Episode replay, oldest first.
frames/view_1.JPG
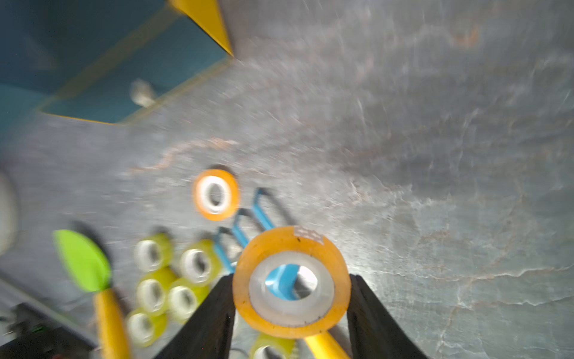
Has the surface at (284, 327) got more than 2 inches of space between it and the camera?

yes

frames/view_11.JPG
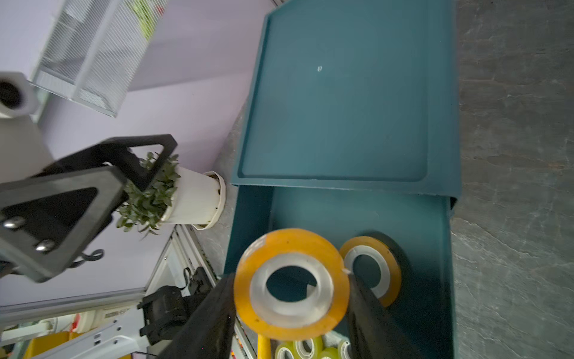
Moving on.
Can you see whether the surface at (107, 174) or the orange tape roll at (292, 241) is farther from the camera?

the surface at (107, 174)

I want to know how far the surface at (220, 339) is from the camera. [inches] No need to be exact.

3 inches

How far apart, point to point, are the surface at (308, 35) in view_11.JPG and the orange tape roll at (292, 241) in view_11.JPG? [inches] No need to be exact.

7 inches

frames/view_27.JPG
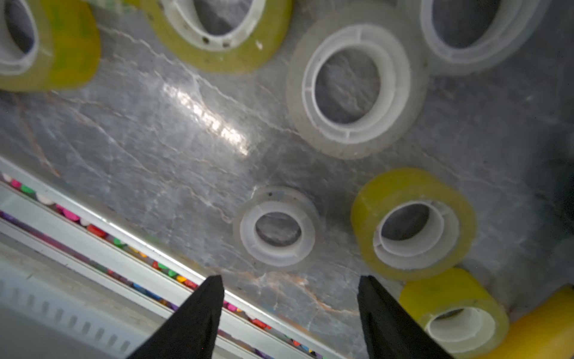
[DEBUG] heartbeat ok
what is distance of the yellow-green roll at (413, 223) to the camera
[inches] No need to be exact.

4 inches

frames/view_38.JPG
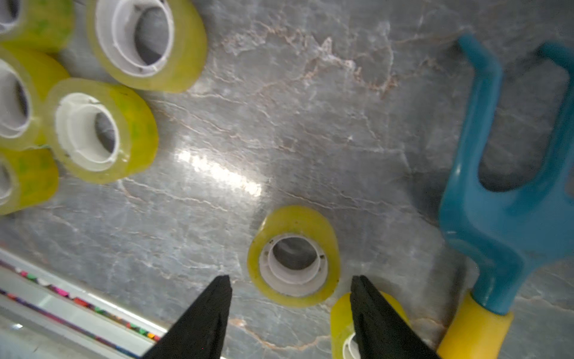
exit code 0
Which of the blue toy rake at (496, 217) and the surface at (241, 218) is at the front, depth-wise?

the blue toy rake at (496, 217)

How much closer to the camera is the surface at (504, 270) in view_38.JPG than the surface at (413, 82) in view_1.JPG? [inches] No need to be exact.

3 inches

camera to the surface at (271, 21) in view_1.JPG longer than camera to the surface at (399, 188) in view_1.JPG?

yes

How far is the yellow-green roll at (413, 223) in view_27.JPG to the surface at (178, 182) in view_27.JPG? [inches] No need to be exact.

5 inches

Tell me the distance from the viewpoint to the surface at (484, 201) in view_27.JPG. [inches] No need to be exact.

4 inches

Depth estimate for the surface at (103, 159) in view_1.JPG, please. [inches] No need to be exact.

11 inches

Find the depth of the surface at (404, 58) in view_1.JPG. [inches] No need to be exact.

7 inches

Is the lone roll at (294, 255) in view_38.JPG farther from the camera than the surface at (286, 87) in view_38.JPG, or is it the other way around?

the lone roll at (294, 255) in view_38.JPG

